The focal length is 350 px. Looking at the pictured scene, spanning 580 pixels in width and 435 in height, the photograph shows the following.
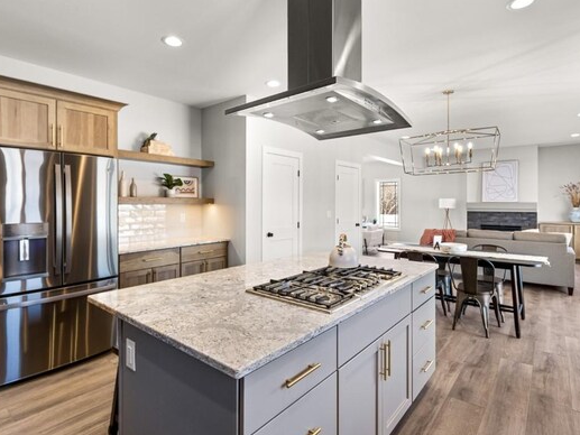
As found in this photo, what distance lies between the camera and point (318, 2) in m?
1.92

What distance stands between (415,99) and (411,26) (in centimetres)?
191

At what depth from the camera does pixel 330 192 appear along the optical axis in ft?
17.9

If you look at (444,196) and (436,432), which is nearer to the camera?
(436,432)

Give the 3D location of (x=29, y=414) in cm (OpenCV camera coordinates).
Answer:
(-171, 129, 228)

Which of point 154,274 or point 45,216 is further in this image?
point 154,274

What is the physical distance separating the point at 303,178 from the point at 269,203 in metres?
0.77

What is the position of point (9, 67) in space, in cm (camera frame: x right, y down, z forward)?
(-251, -134, 309)

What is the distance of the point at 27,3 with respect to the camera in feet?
7.50

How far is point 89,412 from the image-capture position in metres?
2.29

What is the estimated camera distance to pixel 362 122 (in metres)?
2.23

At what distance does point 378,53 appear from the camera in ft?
10.0

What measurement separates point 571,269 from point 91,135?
6.26 metres

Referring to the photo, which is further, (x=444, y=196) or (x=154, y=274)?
(x=444, y=196)

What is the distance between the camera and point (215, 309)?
4.87 ft

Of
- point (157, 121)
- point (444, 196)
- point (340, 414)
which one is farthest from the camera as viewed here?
point (444, 196)

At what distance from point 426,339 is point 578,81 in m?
3.44

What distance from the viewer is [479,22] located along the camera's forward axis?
8.35 ft

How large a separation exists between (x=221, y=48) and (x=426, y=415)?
10.4 ft

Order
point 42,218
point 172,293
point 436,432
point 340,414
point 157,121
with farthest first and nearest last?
point 157,121 > point 42,218 > point 436,432 > point 172,293 > point 340,414

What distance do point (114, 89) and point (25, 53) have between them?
0.92 metres

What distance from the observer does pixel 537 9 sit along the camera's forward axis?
2.38 metres

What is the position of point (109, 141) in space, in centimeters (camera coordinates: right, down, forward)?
(-165, -69, 317)
